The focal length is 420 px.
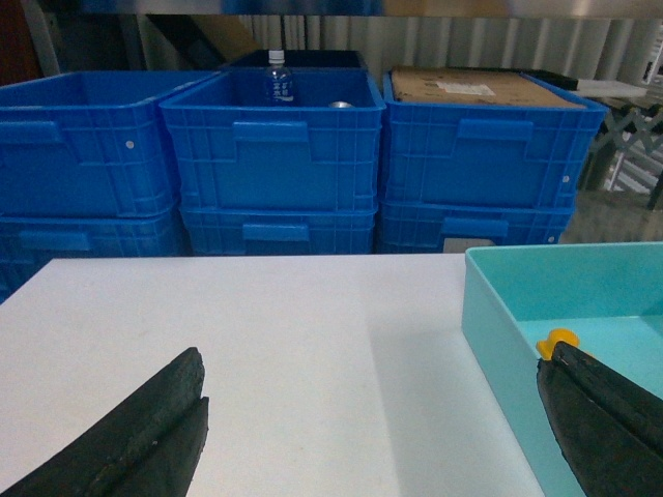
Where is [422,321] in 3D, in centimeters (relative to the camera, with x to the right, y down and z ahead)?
(9.5, 7.1, 51.1)

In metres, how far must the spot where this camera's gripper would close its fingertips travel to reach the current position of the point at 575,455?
0.045

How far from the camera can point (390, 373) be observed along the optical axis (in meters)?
0.437

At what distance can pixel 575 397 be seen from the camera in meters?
0.086

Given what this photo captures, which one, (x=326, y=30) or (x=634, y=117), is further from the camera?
(x=326, y=30)

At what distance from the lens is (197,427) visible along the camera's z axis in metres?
0.097

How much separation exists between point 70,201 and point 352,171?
411 millimetres

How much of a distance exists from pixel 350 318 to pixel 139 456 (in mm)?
445

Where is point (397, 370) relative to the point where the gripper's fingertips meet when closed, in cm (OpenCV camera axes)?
(4.7, 8.9, 34.0)

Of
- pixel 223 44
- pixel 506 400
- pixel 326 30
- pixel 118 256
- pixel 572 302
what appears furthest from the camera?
pixel 326 30

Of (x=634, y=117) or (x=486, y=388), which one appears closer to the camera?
(x=486, y=388)

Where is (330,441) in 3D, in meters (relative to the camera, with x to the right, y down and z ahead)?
(-0.011, 0.155, 0.366)

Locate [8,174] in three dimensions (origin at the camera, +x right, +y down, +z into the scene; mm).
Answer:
(-469, -125, 586)

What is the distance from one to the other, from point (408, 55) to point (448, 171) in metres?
1.526

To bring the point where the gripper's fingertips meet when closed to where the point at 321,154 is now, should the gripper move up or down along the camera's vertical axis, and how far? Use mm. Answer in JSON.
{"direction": "up", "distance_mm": 179}

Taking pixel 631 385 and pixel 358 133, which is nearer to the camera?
pixel 631 385

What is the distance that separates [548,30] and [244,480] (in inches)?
87.86

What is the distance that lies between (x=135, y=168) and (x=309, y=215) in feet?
0.832

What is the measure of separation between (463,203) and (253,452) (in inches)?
19.57

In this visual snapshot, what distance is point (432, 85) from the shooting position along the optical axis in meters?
0.792

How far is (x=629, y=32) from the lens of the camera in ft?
6.286

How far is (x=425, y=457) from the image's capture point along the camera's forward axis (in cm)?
35.4

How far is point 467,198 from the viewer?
0.680 m

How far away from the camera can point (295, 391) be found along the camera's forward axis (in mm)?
415

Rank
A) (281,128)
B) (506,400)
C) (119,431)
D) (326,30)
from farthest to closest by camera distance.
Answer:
(326,30), (281,128), (506,400), (119,431)

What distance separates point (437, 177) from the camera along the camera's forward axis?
664mm

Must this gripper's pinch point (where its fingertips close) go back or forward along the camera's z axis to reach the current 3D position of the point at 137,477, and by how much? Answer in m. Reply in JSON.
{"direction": "back", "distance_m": 0.026}
